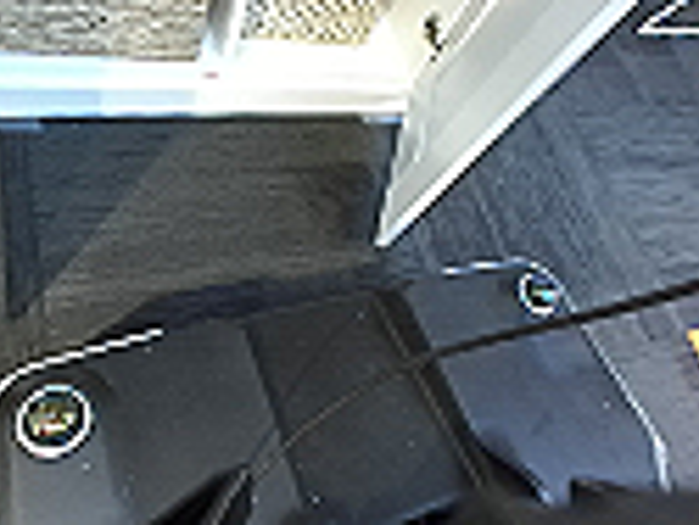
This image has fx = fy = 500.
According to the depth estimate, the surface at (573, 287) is 109.7 centimeters from the camera.
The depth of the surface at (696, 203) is 142.3 centimeters.
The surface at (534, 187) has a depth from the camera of 118.9 centimeters.
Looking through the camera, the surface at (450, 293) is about 61.4 centimeters away.
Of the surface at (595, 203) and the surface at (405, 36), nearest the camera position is the surface at (405, 36).
